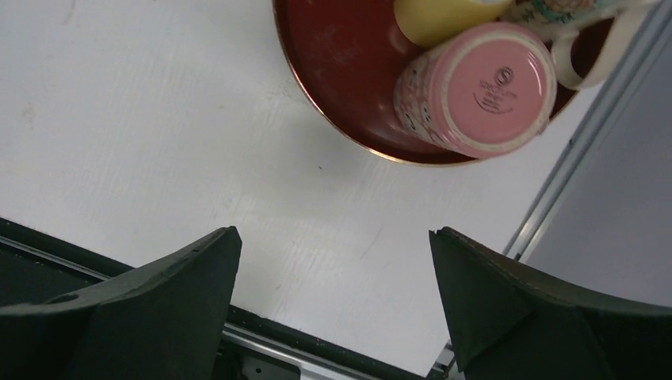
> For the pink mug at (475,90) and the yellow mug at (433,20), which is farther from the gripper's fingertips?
The yellow mug.
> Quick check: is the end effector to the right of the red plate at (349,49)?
No.
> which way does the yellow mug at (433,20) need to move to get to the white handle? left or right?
Right.
